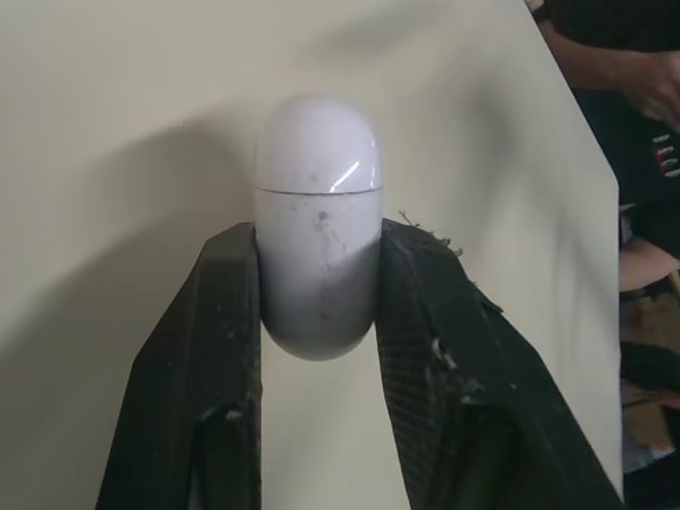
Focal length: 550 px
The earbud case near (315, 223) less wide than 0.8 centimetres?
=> no
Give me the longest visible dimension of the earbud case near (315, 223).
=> about 4.1 centimetres
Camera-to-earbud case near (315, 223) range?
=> about 7.9 centimetres
